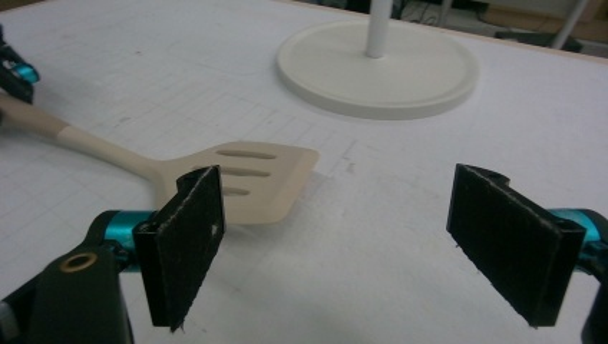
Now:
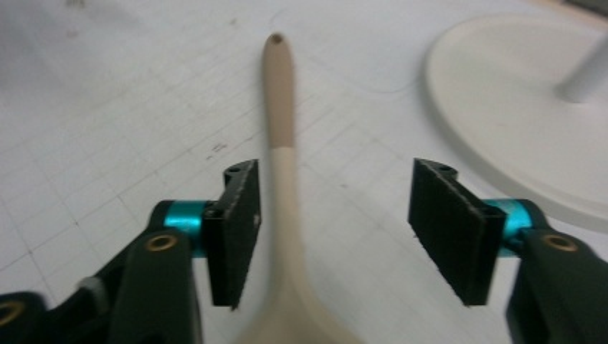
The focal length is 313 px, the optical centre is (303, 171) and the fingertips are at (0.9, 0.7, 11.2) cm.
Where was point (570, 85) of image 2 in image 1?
[368, 49]
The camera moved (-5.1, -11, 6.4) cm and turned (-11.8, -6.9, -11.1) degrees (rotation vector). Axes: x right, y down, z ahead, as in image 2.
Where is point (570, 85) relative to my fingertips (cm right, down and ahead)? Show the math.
Same point in image 1: (368, 49)
Lens distortion: small
With the camera's turn undone = (368, 49) rotated by (11.8, 6.9, 11.1) degrees = (451, -18)
Parallax in x = 451 - 570 = -119 px
Pixels from centre = 451 - 303 = 148 px
Depth = (focal length * move right - pixels from centre * move ahead) / parallax = (313 * (-5.1) - 148 * 6.4) / (-119) = (-1596.3 - 947.2) / (-119) = -2543.5 / (-119) = 21.4 cm
Right of the camera ~ 18.4 cm
Down from the camera ~ -6.0 cm
Offset = (right, down, depth) - fingertips = (18.4, -6.0, 21.4) - (0.9, 0.7, 11.2) = (17.5, -6.7, 10.2) cm
Would closing now pinch that exact spot? no
